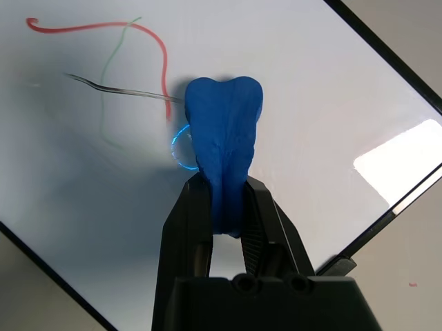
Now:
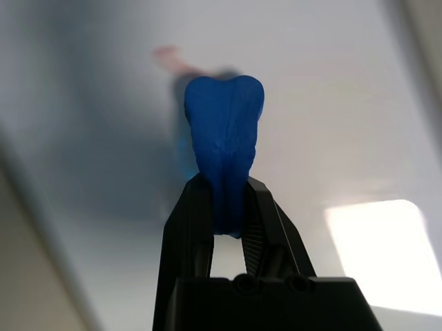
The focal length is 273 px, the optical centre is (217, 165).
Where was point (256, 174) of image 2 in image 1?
hidden
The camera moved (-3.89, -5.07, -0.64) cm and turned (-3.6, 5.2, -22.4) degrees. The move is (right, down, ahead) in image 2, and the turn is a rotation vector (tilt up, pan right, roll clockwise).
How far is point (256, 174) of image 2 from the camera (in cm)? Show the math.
Same point in image 1: hidden, so can't triangulate
Estimated depth ≈ 15.9 cm
